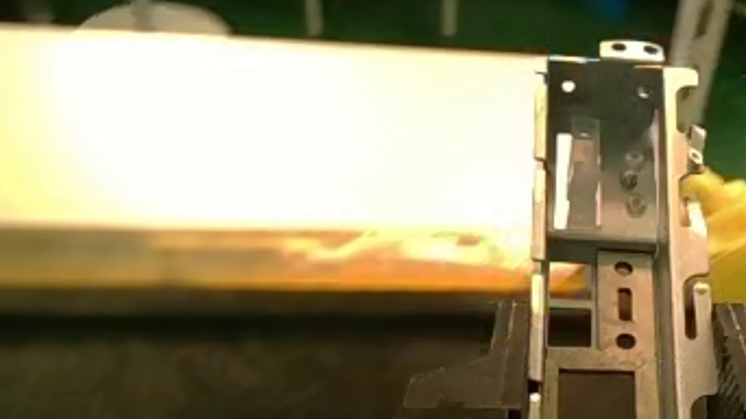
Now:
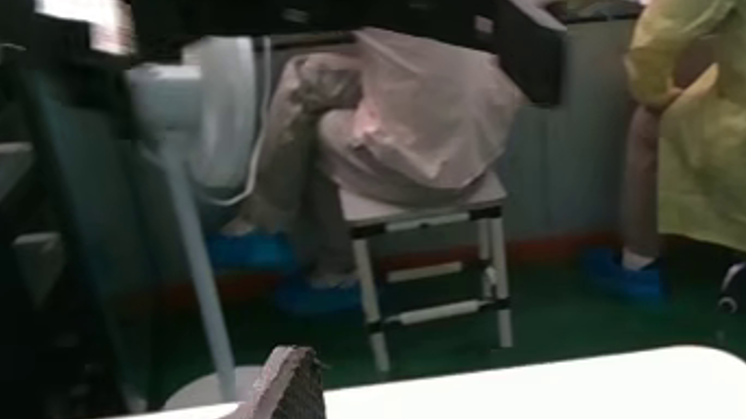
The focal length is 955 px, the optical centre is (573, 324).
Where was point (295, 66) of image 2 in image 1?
out of view
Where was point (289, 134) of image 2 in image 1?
out of view
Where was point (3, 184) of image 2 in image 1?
out of view
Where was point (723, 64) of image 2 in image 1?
out of view
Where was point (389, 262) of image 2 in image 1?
out of view
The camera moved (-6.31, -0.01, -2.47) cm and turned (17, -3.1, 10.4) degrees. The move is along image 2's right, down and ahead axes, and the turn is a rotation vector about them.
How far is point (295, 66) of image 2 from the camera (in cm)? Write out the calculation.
Match in image 1: out of view, so can't triangulate
Depth ~ 227.2 cm
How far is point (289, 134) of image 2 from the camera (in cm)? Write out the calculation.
Match in image 1: out of view, so can't triangulate
Depth ~ 230.2 cm
